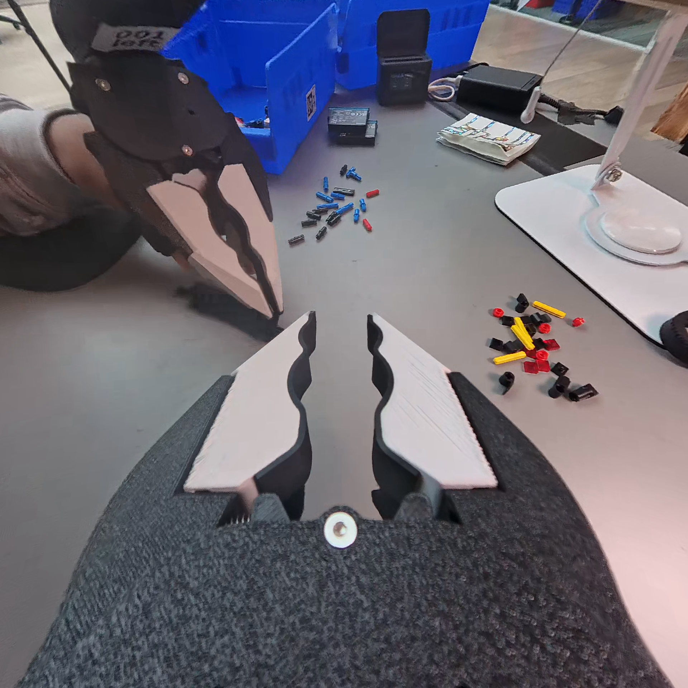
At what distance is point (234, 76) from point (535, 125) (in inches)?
19.45

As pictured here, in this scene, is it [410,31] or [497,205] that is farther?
[410,31]

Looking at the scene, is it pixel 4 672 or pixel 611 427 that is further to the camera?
pixel 611 427

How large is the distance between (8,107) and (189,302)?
0.167m

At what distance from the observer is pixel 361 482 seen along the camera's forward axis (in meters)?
0.170

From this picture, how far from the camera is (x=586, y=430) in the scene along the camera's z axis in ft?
0.598

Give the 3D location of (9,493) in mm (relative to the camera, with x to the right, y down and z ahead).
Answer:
(-200, 89, 173)

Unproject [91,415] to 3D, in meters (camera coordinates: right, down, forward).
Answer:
(-0.173, 0.049, 0.197)

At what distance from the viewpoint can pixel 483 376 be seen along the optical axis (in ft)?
0.670

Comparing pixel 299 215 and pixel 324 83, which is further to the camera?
pixel 324 83

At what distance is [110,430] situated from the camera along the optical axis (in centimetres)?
19.2

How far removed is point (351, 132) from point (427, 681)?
47.6 cm

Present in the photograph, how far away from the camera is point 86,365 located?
8.61 inches

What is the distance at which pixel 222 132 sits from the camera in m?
0.186

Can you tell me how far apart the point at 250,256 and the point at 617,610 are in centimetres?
21.8

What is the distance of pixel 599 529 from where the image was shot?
0.154m

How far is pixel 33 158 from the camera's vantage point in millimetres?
195
